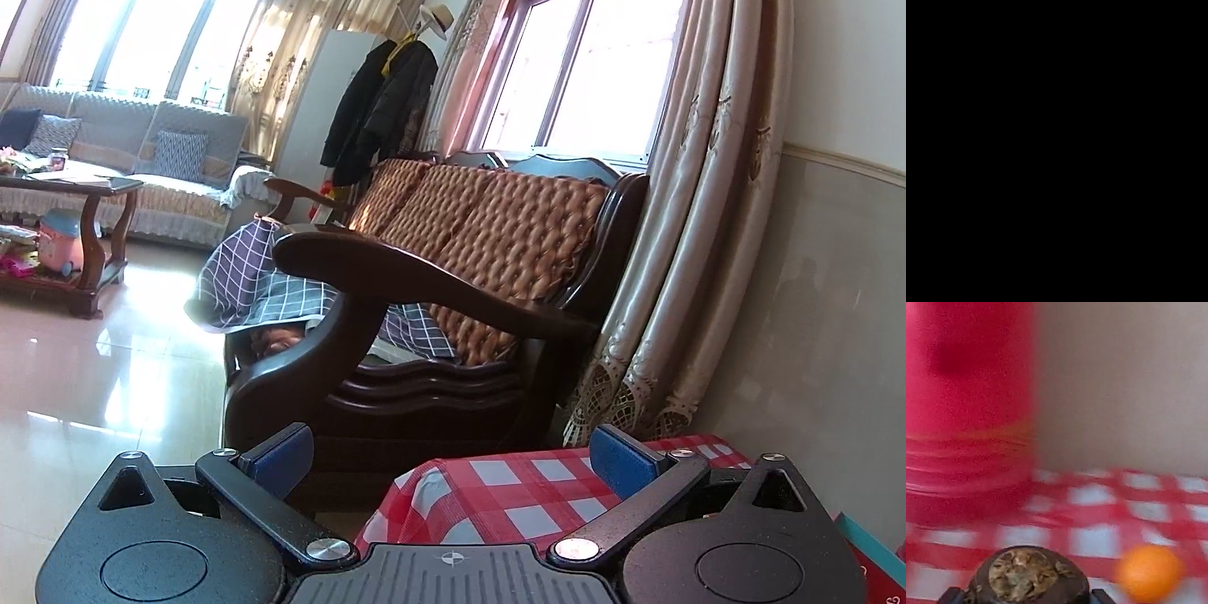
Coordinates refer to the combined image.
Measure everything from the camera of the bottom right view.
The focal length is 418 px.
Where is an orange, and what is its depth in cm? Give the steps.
Position in the image: (1149, 573)
Edge pixels: (1127, 596), (1172, 550)
Size in pixels = sqrt((1172 - 1127)^2 + (596 - 550)^2) = 64 px
Actual size: about 4.1 cm
Distance = focal length * actual size / size in pixels = 418 * 4.1 / 64 = 26.8 cm
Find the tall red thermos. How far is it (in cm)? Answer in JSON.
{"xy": [953, 343], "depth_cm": 27.1}
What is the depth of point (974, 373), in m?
0.289
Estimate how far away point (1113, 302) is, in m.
0.385
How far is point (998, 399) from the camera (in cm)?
30.8
